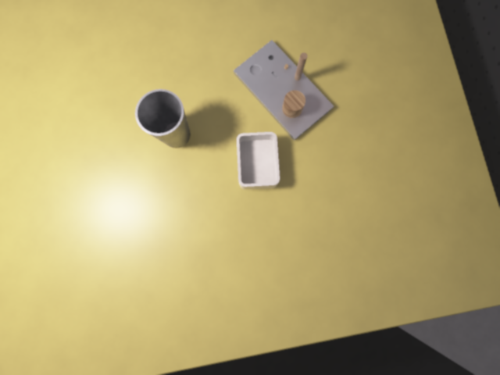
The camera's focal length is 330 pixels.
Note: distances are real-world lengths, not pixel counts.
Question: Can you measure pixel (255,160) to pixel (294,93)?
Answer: 5.0 inches

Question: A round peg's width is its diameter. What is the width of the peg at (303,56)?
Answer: 0.4 inches

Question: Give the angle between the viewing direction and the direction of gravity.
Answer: 8 deg

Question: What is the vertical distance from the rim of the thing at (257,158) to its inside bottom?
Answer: 1.2 inches

